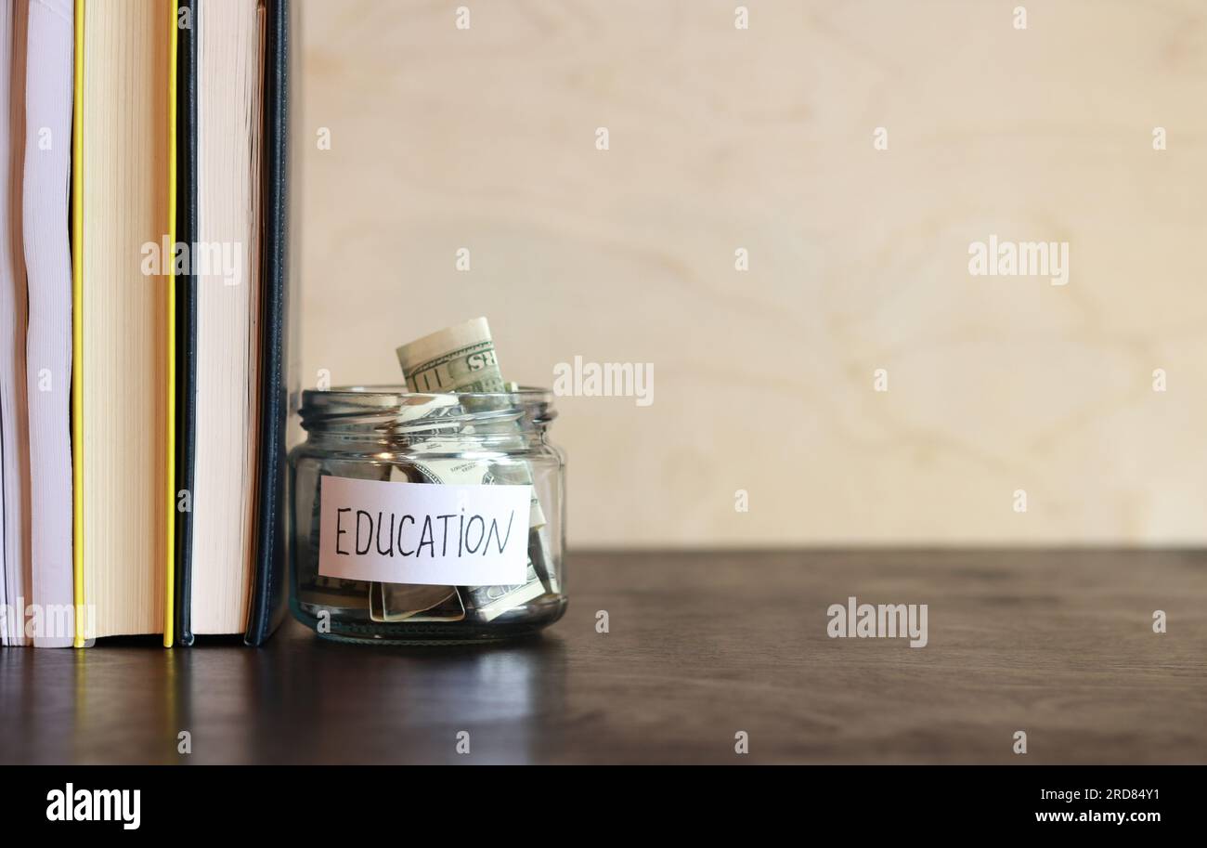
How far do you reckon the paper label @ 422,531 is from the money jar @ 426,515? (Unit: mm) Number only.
5

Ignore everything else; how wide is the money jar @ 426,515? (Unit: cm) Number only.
8.3

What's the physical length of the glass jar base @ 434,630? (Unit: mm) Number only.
80

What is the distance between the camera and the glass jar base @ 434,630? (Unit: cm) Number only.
48.1

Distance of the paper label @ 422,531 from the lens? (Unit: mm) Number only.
468

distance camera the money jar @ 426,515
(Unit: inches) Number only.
18.5

